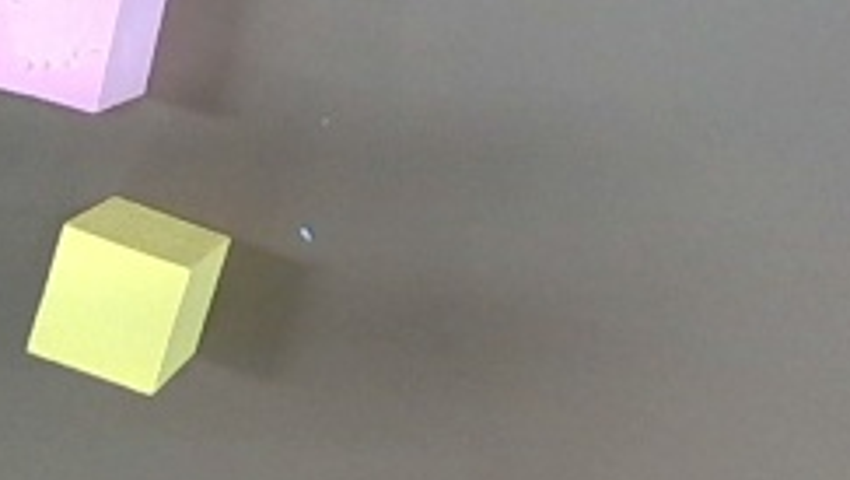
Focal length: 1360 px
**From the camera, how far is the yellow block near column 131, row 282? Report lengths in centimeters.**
59.5

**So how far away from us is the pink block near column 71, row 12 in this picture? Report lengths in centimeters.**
57.7

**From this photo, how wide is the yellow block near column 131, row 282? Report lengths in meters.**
0.073

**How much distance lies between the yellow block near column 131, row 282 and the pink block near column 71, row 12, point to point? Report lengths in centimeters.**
12.0

